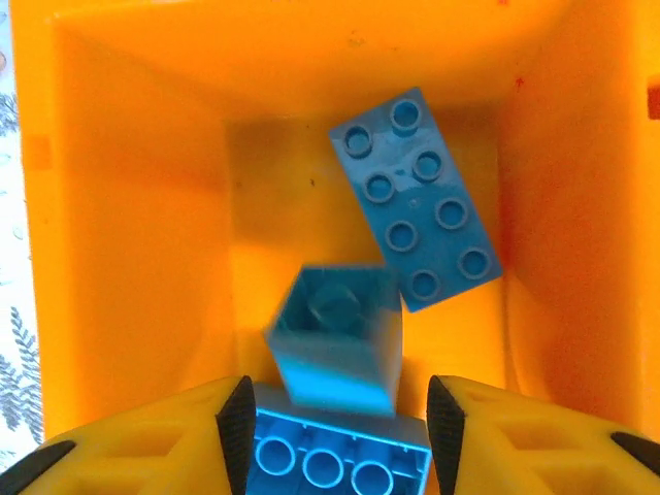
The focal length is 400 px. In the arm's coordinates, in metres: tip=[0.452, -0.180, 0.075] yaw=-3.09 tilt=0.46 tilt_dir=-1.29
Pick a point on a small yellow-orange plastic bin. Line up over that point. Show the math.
Small yellow-orange plastic bin: pixel (134, 237)
Going straight down, the gripper lands at: (343, 386)
Offset right in the image ≈ -0.048 m
Offset up in the image ≈ 0.038 m
Image right, in the arm's axes = (cos(yaw), sin(yaw)) = (cos(-3.09), sin(-3.09)) = (-0.999, -0.052)
Image up, in the arm's axes = (-sin(yaw), cos(yaw)) = (0.052, -0.999)
Move = offset right * image right + offset up * image up = -0.048 * (-0.999, -0.052) + 0.038 * (0.052, -0.999) = (0.050, -0.035) m
Target = tip + move = (0.452, -0.180) + (0.050, -0.035) = (0.502, -0.215) m
Distance to move = sqrt(0.050^2 + (-0.035)^2) = 0.061 m
Already lined up (within 0.02 m)? 0.061 >= 0.02, so no
